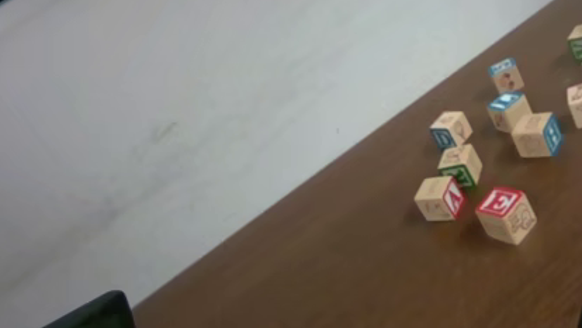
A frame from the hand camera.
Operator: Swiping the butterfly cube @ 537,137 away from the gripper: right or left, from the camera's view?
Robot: Right.
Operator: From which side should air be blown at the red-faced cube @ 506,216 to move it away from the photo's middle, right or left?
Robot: Left.
